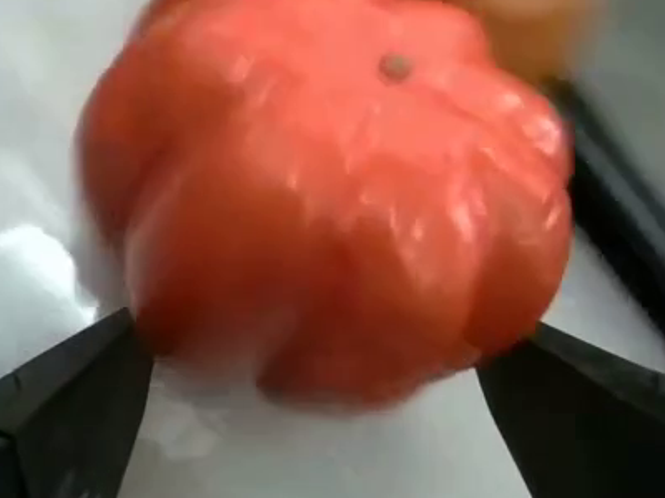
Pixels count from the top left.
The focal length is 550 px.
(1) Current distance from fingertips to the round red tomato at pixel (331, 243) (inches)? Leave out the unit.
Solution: 1.8
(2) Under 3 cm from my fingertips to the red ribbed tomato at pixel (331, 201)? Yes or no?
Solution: No
